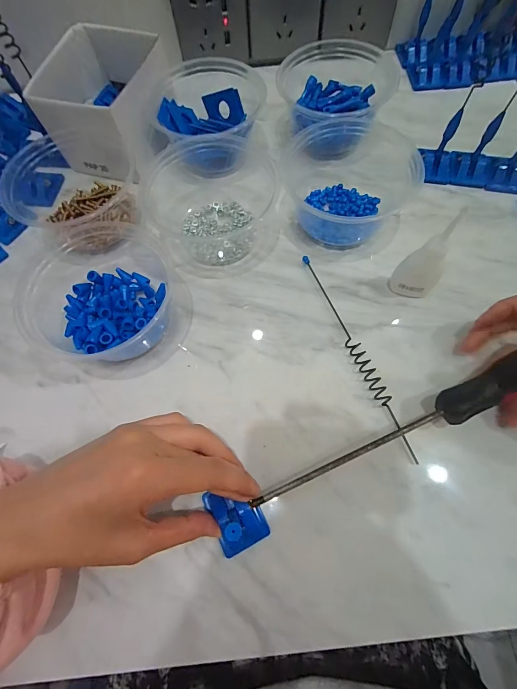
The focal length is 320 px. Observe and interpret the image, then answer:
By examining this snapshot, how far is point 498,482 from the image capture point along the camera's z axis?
234 millimetres

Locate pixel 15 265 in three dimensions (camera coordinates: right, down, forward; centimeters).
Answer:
(-24.0, -7.8, 32.2)

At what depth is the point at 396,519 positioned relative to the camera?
0.226m

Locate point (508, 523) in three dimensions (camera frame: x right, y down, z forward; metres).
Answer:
(0.172, 0.124, 0.224)

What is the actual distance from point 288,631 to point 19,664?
0.168m

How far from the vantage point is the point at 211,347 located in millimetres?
282

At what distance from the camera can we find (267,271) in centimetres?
30.7

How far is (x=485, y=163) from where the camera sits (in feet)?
1.078

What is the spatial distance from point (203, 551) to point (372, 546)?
0.116 m

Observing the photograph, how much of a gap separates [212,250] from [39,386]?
19.3 cm

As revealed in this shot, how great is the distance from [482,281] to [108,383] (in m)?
0.337

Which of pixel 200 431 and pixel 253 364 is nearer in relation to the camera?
pixel 200 431

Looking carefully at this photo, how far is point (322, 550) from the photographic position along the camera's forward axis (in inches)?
8.77

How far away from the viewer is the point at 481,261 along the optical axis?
0.295 metres

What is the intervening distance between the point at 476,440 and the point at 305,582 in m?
0.161

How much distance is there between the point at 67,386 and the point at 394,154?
40.3 cm

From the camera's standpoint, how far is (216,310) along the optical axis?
0.294m

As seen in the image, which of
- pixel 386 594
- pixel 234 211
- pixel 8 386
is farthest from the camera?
pixel 234 211

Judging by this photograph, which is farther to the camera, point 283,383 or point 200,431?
point 283,383

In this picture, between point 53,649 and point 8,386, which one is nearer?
point 53,649

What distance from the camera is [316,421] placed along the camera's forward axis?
0.830 feet

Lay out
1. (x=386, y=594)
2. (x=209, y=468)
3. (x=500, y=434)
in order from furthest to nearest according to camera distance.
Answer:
1. (x=500, y=434)
2. (x=386, y=594)
3. (x=209, y=468)

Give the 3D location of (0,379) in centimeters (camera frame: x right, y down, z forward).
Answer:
(-22.3, 3.0, 28.0)
